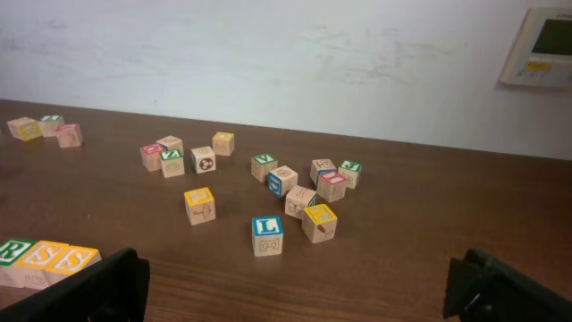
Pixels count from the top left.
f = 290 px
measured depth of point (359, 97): 58cm
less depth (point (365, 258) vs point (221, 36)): point (365, 258)
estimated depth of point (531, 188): 48cm
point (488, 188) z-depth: 47cm
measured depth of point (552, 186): 49cm
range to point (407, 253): 33cm
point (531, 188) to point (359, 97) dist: 33cm
